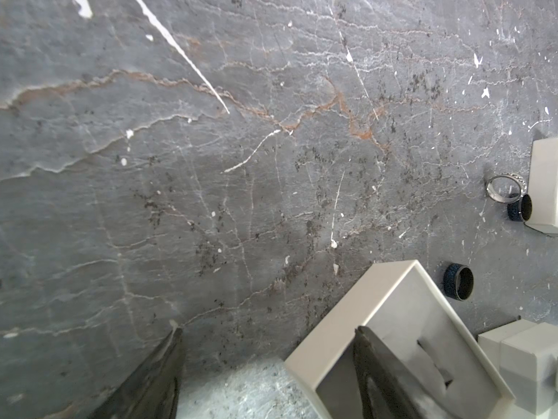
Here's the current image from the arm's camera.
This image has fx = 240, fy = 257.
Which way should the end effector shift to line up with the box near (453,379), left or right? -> right
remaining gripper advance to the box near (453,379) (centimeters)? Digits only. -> 0.5
